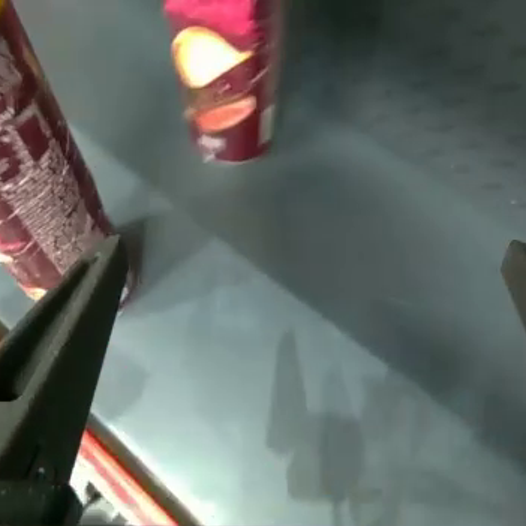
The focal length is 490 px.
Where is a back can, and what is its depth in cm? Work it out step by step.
Position in the image: (224, 75)
Opposite edges: (180, 81), (277, 81)
Apparent size = 277 - 180 = 97 px
Physical size ≈ 6.8 cm
Distance from the camera = focal length * physical size / apparent size = 490 * 6.8 / 97 = 34.4 cm
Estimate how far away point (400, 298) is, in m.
0.34
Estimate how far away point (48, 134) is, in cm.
21.3
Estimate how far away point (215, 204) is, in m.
0.38
